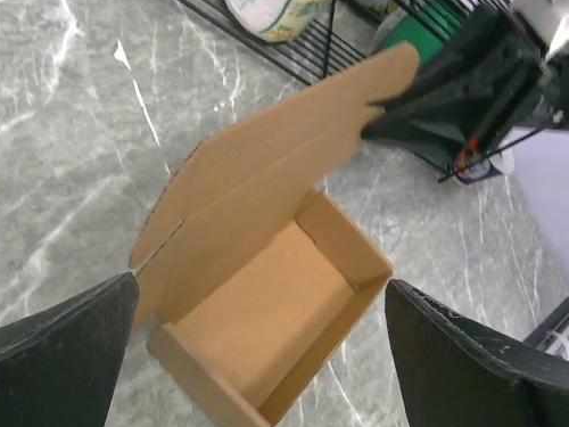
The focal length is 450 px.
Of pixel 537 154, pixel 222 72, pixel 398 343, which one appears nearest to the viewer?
pixel 398 343

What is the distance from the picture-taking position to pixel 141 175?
345 millimetres

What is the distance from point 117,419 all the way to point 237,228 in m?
0.144

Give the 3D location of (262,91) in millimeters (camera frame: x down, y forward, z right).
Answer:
(-123, 456, -23)

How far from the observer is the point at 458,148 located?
0.349 metres

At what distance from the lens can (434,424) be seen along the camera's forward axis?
102mm

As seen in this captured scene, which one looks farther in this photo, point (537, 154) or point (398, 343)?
point (537, 154)

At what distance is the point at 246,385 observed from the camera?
1.072 ft

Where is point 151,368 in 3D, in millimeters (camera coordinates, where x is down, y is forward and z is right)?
(106, 298, -91)

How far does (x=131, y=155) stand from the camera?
34.6cm

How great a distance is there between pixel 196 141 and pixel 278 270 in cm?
13.1

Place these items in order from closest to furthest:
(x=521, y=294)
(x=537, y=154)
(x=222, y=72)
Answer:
(x=222, y=72) → (x=521, y=294) → (x=537, y=154)

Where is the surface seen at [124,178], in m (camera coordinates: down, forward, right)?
(-0.027, 0.336, -0.121)

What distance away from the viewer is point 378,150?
0.536 meters

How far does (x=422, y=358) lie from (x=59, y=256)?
0.840 feet

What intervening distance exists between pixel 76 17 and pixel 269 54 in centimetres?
19.4

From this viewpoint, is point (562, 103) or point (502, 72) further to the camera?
point (562, 103)

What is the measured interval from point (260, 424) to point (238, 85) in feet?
1.004

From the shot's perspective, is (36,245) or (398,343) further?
(36,245)

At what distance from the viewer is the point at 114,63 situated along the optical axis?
36.6 centimetres

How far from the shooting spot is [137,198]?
33.6cm

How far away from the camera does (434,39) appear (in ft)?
1.496

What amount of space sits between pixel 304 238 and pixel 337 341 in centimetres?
10.1
